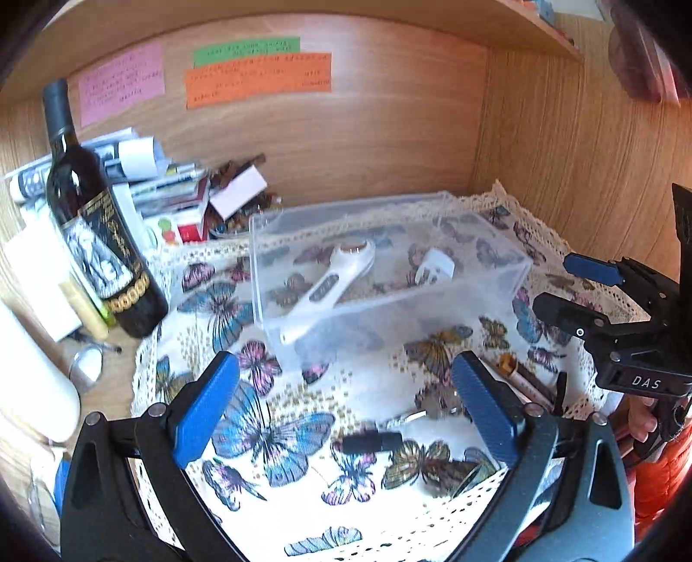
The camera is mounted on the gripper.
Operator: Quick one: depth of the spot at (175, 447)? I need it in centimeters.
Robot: 5.3
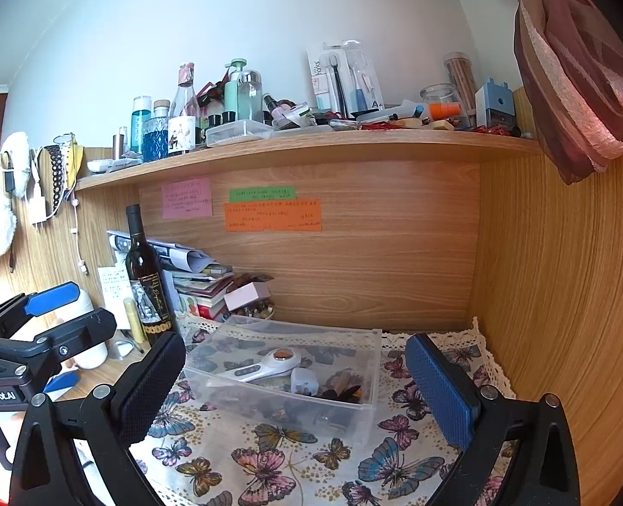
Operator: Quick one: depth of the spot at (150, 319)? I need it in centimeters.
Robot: 41.2
